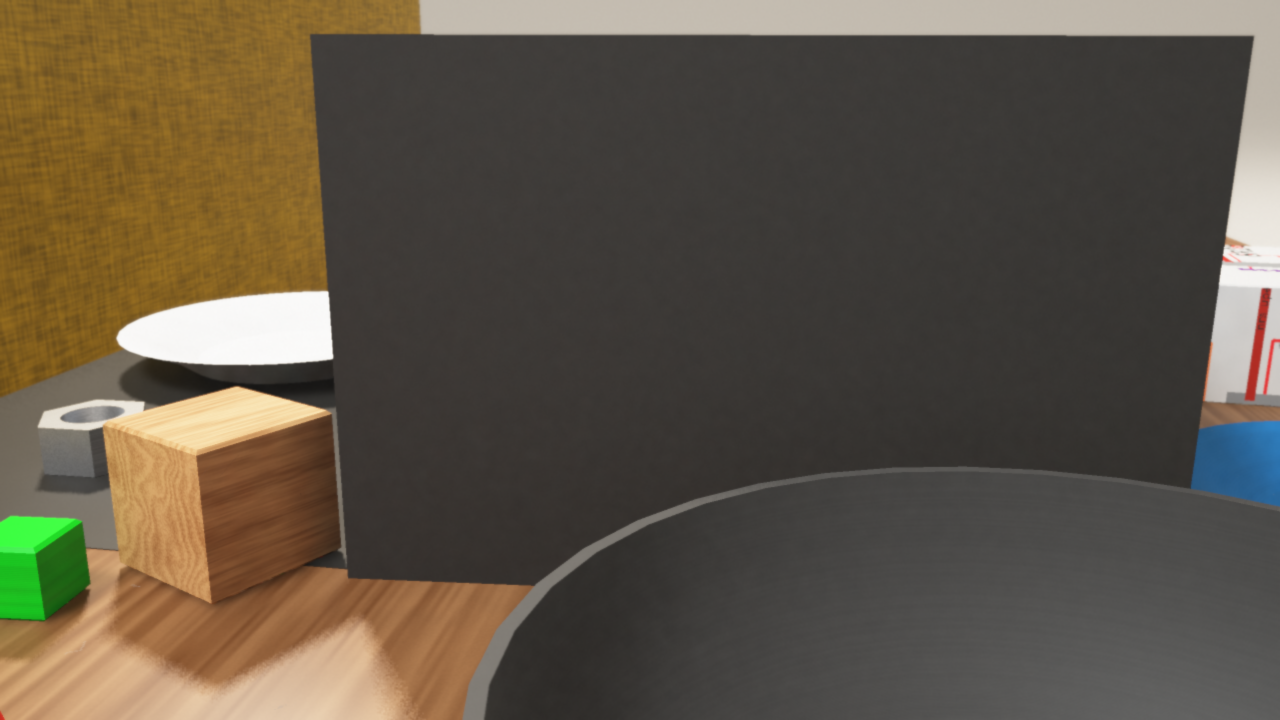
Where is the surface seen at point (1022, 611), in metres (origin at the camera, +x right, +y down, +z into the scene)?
(0.086, 0.057, 0.248)

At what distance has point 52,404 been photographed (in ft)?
1.770

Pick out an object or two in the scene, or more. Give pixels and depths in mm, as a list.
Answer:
- nut (78,439): 439 mm
- plate (242,338): 656 mm

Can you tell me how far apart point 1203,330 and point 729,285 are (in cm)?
13.6

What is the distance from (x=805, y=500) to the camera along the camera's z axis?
24.3cm

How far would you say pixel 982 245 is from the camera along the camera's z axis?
1.031 ft

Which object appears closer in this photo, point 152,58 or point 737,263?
point 737,263

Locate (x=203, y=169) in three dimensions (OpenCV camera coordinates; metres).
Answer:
(-0.447, -0.195, 1.124)

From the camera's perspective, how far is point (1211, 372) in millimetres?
547

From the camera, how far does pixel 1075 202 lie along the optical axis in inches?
12.17

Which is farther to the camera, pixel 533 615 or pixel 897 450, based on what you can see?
pixel 897 450

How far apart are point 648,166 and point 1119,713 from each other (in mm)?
184

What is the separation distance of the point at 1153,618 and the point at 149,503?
11.31 inches

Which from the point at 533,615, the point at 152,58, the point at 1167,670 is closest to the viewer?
the point at 533,615

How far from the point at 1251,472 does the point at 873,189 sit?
228mm

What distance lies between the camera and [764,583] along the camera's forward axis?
0.239m

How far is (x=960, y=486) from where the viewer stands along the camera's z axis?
0.249 m

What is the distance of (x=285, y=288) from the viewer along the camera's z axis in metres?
1.316
